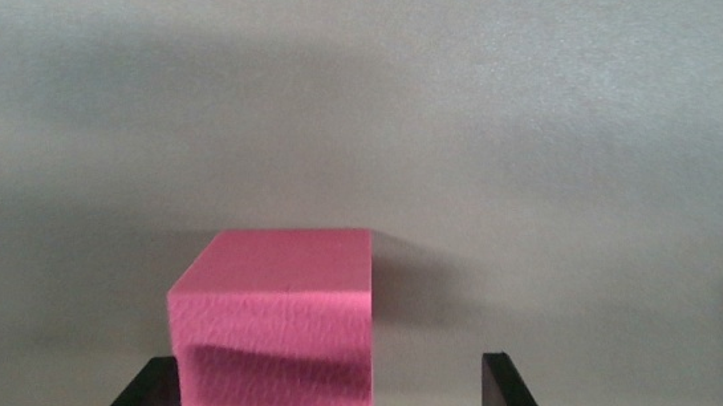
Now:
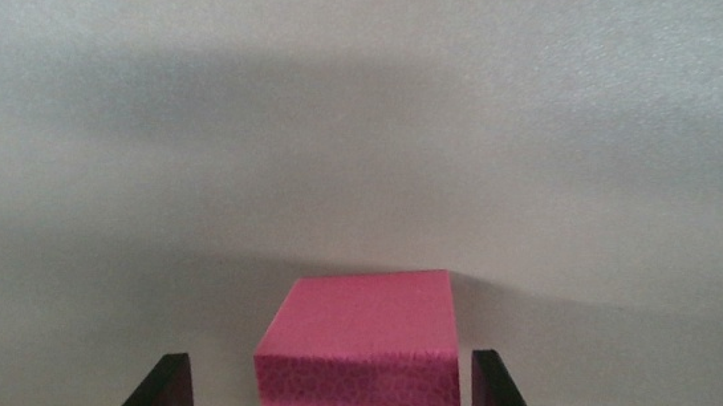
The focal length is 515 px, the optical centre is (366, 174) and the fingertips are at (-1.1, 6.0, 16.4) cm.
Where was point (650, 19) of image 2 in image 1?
[553, 2]
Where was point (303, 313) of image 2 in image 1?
[223, 259]
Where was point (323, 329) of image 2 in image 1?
[242, 273]
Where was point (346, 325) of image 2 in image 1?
[266, 271]
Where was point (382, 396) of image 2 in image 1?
[295, 337]
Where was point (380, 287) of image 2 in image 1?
[305, 240]
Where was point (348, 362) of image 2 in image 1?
[263, 302]
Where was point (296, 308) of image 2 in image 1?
[217, 255]
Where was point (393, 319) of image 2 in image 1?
[312, 267]
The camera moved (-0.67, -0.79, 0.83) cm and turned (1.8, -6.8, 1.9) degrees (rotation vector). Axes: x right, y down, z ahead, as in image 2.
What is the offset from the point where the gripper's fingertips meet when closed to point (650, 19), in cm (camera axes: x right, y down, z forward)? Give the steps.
Same point in image 1: (553, 2)
Lens distortion: small
With the camera's turn undone = (553, 2) rotated by (-1.8, 6.8, -1.9) degrees = (617, 4)
Parallax in x = 617 − 650 = -33 px
Pixels from centre = 617 − 366 = 251 px
Depth = (focal length × move right − pixels from centre × move ahead) ÷ parallax = (515 × (-0.67) − 251 × 0.83) ÷ (-33) = (-345.05 − 208.33) ÷ (-33) = -553.38 ÷ (-33) = 16.8 cm
Right of the camera = (x − centre x) × depth ÷ focal length = (650 − 366) × 16.8 ÷ 515 = 9.3 cm
Down from the camera = (y − centre y) × depth ÷ focal length = (19 − 174) × 16.8 ÷ 515 = -5.1 cm
From the fingertips = (right, down, depth) − fingertips = (9.3, -5.1, 16.8) − (-1.1, 6.0, 16.4) = (10.4, -11.1, 0.4) cm
Is that point where the fingertips would close? no
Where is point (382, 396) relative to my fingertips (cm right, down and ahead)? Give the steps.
Same point in image 1: (295, 337)
Lens distortion: small
With the camera's turn undone = (295, 337) rotated by (-1.8, 6.8, -1.9) degrees = (362, 355)
Parallax in y = 355 − 396 = -41 px
Pixels from centre = 355 − 174 = 181 px
Depth = (focal length × move down − pixels from centre × move ahead) ÷ parallax = (515 × (-0.79) − 181 × 0.83) ÷ (-41) = (-406.85 − 150.23) ÷ (-41) = -557.08 ÷ (-41) = 13.6 cm
Right of the camera = (x − centre x) × depth ÷ focal length = (382 − 366) × 13.6 ÷ 515 = 0.4 cm
Down from the camera = (y − centre y) × depth ÷ focal length = (396 − 174) × 13.6 ÷ 515 = 5.9 cm
From the fingertips = (right, down, depth) − fingertips = (0.4, 5.9, 13.6) − (-1.1, 6.0, 16.4) = (1.5, -0.1, -2.8) cm
Is that point where the fingertips would close? maybe
